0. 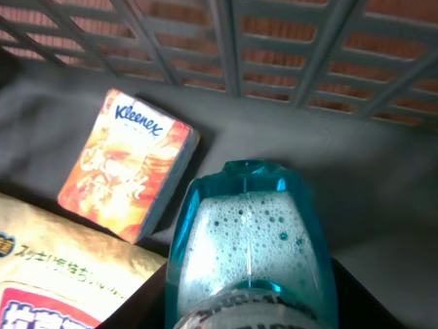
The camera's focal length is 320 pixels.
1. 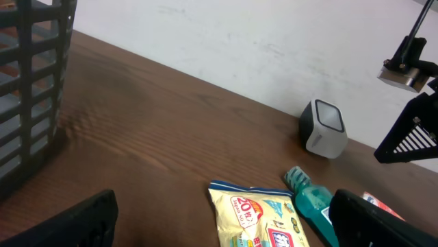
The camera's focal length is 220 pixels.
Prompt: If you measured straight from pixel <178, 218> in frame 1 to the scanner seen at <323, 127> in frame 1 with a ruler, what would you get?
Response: 0.365 m.

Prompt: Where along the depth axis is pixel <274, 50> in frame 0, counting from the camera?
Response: 0.119 m.

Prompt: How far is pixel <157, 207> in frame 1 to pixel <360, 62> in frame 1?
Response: 0.573 m.

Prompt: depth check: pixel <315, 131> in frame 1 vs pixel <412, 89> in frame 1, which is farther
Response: Pixel <315, 131> in frame 1.

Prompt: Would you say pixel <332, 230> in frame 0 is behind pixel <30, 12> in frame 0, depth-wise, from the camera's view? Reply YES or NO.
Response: YES.

